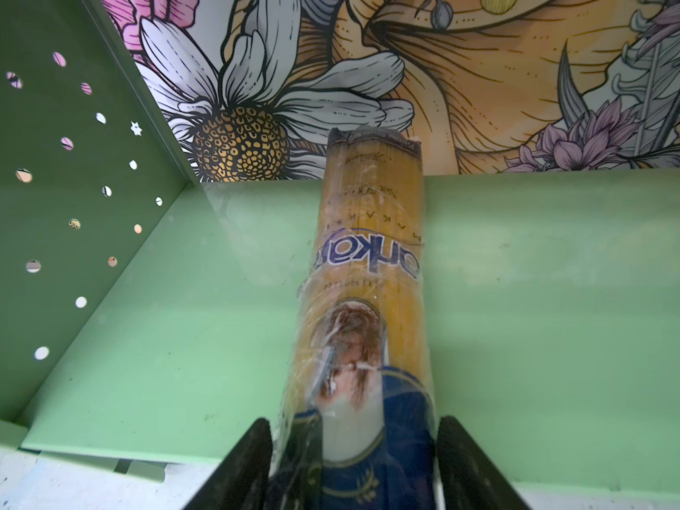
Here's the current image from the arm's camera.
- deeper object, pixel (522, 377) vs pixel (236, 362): pixel (236, 362)
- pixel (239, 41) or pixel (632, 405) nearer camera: pixel (632, 405)
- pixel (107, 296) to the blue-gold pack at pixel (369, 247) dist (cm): 17.0
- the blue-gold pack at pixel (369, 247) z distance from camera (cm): 14.0
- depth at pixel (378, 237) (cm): 14.4
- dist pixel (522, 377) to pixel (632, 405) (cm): 4.2
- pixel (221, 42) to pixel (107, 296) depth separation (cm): 5.1
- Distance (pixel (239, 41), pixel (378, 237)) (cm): 19.9
